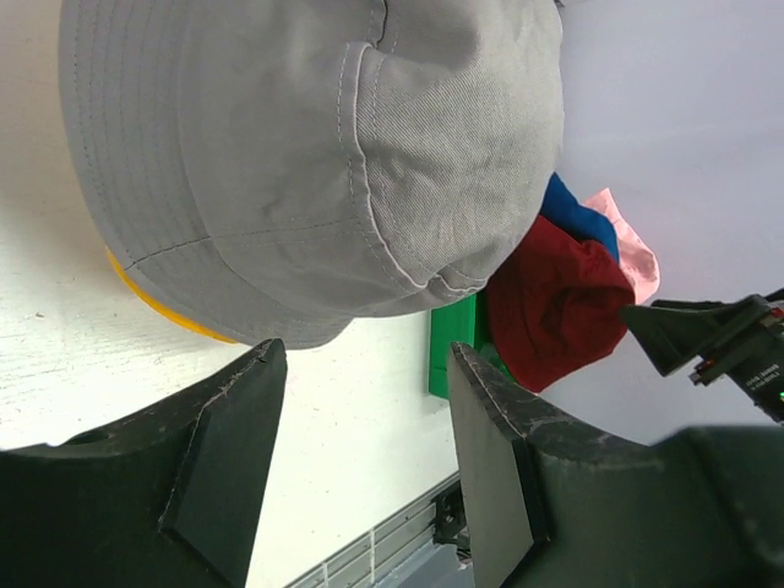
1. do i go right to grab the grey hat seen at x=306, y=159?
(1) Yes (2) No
2
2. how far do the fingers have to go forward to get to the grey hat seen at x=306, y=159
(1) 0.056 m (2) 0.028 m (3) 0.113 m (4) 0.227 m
1
